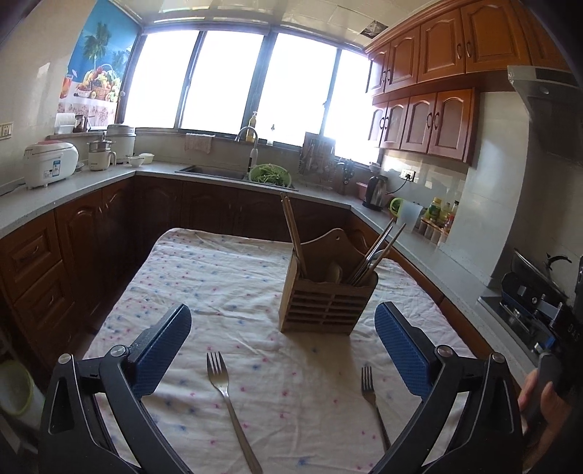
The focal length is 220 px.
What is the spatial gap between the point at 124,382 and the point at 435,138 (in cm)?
142.0

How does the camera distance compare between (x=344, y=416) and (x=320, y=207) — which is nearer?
(x=344, y=416)

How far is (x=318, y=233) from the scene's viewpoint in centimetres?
146.7

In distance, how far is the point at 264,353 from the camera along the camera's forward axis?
32.6cm

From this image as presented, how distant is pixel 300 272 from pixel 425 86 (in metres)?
1.377

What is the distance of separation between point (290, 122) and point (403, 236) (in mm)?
1424

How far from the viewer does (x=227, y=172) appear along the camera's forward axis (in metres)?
1.672

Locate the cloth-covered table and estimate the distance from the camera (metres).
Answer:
[203,277], 0.478 metres

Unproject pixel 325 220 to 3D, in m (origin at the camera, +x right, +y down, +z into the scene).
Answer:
(0.292, -0.125, 1.432)

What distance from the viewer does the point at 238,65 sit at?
1588mm

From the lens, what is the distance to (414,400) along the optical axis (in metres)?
0.253

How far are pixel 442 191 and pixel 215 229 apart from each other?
1.527m

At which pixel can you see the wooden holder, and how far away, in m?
(324, 303), 0.362 m

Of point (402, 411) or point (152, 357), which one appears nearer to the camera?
point (152, 357)

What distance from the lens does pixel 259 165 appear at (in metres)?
1.597

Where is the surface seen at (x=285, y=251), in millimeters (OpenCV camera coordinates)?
(16, 34, 656)

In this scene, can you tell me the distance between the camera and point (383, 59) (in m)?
1.254

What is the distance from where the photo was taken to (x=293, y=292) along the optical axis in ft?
1.141

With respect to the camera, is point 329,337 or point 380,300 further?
point 380,300
